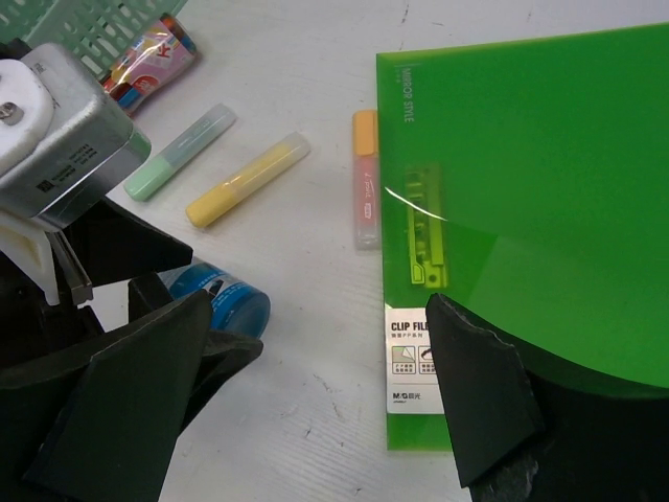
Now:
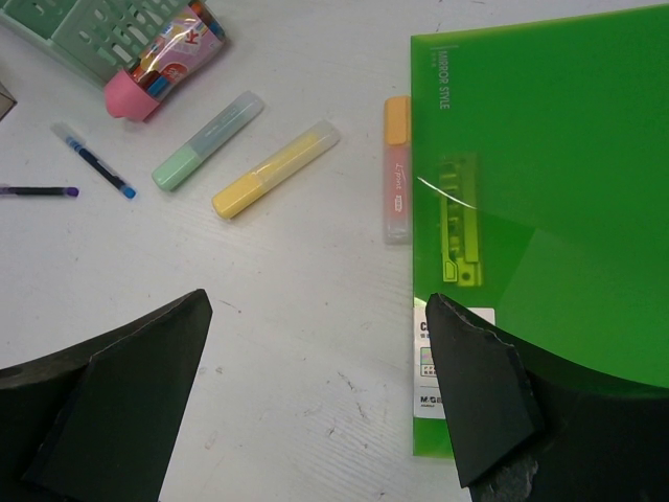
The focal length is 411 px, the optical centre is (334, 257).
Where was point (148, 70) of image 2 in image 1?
[120, 82]
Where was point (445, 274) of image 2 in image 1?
[413, 277]
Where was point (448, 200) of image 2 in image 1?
[414, 208]
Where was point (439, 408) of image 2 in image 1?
[412, 403]
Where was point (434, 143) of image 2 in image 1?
[400, 154]
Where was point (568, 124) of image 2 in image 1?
[521, 137]
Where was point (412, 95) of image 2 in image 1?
[378, 109]
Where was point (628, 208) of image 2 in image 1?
[576, 213]
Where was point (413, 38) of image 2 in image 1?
[378, 55]
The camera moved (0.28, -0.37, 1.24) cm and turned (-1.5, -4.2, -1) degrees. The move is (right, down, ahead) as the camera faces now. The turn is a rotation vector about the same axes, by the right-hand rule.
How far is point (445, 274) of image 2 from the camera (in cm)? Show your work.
Same point in image 1: (413, 277)
Lens distortion: small
Without the rotation = (413, 277) rotated by (1.5, 4.2, 1) degrees = (444, 268)
Shift in y = 268 - 274 = -6 px, too small to triangulate
Depth by eye ≈ 28.0 cm
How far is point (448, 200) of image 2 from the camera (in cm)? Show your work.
Same point in image 1: (414, 208)
Lens distortion: small
Without the rotation = (414, 208) rotated by (1.5, 4.2, 1) degrees = (447, 198)
Shift in y = 198 - 200 = -2 px, too small to triangulate
Depth by eye ≈ 29.4 cm
